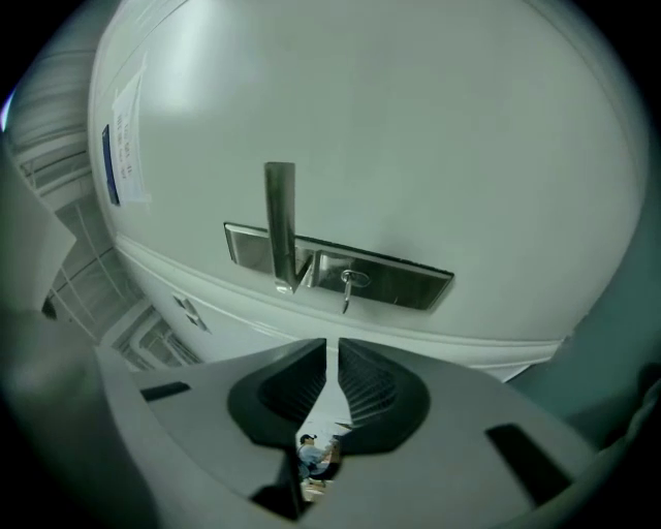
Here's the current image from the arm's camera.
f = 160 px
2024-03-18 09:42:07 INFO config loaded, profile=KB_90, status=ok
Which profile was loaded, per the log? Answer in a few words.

KB_90

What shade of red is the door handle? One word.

Silver

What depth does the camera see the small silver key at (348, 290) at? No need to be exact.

Approx. 21cm

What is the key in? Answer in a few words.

The lock on the metal plate

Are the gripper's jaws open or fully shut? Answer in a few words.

Slightly open

